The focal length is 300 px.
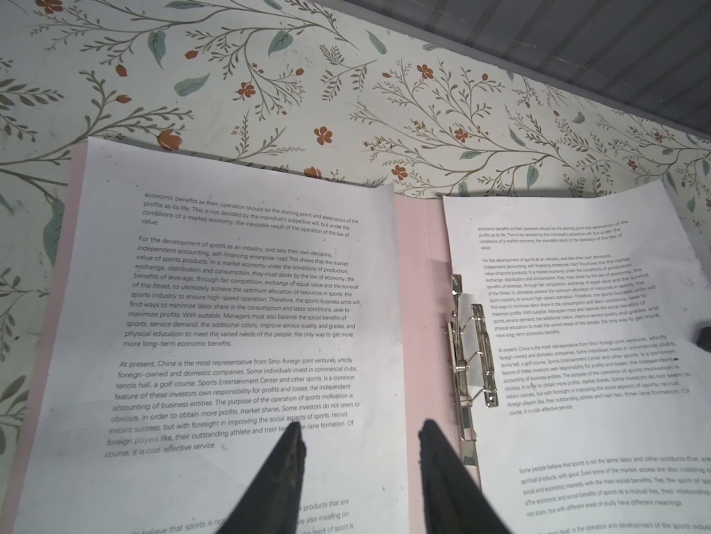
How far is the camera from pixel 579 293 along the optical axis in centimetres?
27.0

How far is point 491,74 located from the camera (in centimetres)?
34.9

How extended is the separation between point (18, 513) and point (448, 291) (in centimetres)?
28.1

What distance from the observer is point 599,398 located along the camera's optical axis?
10.08 inches

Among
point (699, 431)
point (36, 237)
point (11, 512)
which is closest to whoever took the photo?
point (11, 512)

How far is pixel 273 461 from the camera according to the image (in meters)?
0.08

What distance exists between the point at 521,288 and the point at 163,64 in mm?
341

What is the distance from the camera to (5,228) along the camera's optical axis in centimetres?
18.2

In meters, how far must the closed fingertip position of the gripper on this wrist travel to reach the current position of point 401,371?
0.13

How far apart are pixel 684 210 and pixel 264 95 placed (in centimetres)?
53.4

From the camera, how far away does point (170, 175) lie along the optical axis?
20.5 centimetres

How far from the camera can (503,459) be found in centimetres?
22.2

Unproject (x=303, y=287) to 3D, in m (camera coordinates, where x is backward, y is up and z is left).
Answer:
(-0.219, -0.014, 0.037)

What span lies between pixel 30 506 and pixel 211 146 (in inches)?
8.64

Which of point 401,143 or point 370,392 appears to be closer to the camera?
point 370,392

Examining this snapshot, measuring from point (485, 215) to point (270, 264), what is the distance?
7.57 inches

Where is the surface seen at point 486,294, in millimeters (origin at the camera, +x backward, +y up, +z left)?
(-254, -22, -113)

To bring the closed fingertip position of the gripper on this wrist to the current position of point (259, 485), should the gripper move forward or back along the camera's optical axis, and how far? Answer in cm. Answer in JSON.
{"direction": "back", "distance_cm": 2.5}

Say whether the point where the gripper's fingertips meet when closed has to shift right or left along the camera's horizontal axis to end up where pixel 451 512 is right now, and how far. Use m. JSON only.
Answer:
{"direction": "right", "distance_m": 0.020}

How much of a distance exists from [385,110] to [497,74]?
168 millimetres

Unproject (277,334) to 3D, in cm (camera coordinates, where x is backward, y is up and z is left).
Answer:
(-20.5, -4.3, 5.2)

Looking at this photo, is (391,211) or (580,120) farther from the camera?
(580,120)

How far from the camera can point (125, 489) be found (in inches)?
6.45

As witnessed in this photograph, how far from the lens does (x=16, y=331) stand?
0.559 ft

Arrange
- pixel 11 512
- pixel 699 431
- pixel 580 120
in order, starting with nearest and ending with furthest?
pixel 11 512 → pixel 699 431 → pixel 580 120

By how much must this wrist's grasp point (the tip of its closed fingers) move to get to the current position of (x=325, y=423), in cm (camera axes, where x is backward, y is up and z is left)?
(-10.4, -4.6, 2.1)

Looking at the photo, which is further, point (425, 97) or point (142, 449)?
point (425, 97)
